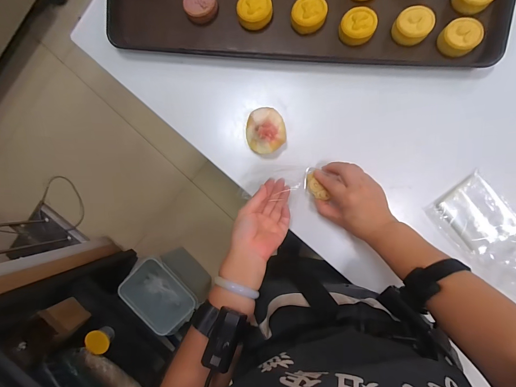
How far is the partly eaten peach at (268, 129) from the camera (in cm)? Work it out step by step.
Endpoints: (266, 107), (266, 156)
Actual span: about 7.8 cm
Span in the image = 156 - 107 = 49 px
Focal length: about 280 px
Depth = focal length * actual span / span in the image = 280 * 7.8 / 49 = 44.6 cm
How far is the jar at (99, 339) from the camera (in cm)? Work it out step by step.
Endpoints: (84, 339), (113, 339)
Actual span: about 9.8 cm
Span in the image = 113 - 84 = 29 px
Depth = focal length * actual span / span in the image = 280 * 9.8 / 29 = 94.6 cm
